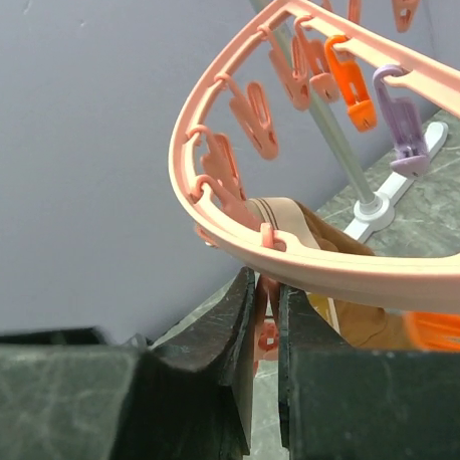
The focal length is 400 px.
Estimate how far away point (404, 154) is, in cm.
18.7
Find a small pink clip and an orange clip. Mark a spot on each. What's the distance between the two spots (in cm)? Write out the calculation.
Small pink clip: pixel (218, 162), depth ≈ 20.2 cm
Orange clip: pixel (348, 71), depth ≈ 21.5 cm
Gap across the image ≈ 8.6 cm
Depth gap = 21.5 − 20.2 = 1.3 cm
Straight-line distance = √(gap across the image² + depth gap²) = √(8.6² + 1.3²) = 8.7 cm
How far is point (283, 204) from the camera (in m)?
0.203
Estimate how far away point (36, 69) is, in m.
0.447
